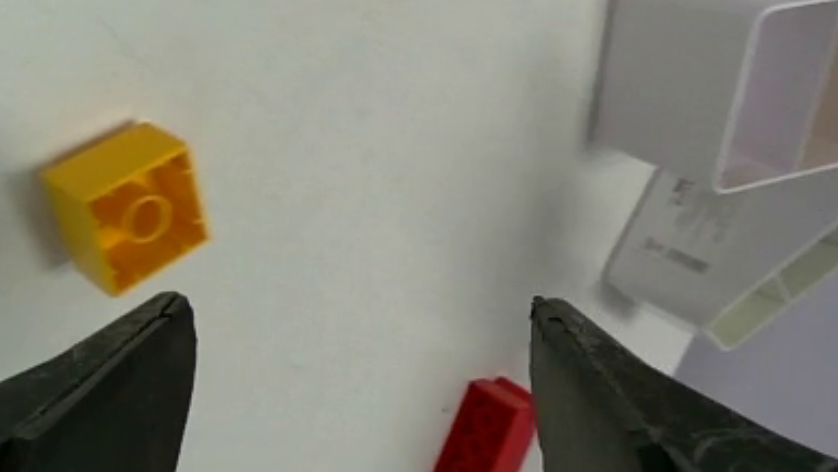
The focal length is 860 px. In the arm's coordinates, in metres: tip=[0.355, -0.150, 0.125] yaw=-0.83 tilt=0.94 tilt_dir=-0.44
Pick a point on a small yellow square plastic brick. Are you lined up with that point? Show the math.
Small yellow square plastic brick: at (125, 199)
Going straight down, the gripper lands at: (24, 138)
Error right in the image ≈ 0.011 m
Error up in the image ≈ -0.016 m
Image right, in the arm's axes = (cos(yaw), sin(yaw)) = (cos(-0.83), sin(-0.83)) = (0.675, -0.738)
Image up, in the arm's axes = (-sin(yaw), cos(yaw)) = (0.738, 0.675)
Move = error right * image right + error up * image up = 0.011 * (0.675, -0.738) + (-0.016) * (0.738, 0.675) = (-0.004, -0.019) m
New position = tip + move = (0.355, -0.150) + (-0.004, -0.019) = (0.351, -0.169) m
Length of the move = sqrt((-0.004)^2 + (-0.019)^2) = 0.019 m
Lined up (within 0.02 m)? 0.019 < 0.02, so yes
